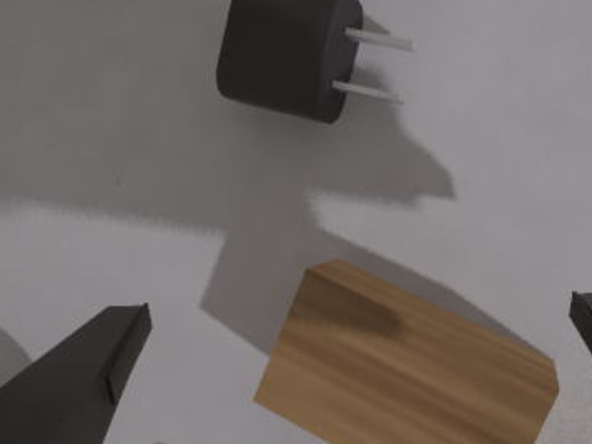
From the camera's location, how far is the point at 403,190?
15.6cm

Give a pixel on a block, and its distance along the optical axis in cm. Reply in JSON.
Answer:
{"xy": [409, 388], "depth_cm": 13.2}

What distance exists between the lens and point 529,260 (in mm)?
145

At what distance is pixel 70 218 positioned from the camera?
193 mm

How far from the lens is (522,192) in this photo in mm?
145

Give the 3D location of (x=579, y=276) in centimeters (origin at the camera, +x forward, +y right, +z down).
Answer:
(14.1, 6.8, 1.3)

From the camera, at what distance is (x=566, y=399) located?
0.143m

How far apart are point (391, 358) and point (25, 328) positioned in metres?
0.125

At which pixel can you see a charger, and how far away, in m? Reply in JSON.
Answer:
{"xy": [296, 47], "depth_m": 0.141}

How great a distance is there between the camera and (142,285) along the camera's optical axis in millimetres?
185

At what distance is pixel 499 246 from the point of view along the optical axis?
5.82 inches

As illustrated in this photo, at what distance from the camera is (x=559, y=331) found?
0.143 metres

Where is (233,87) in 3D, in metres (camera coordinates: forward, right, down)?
(0.149, -0.015, -0.032)
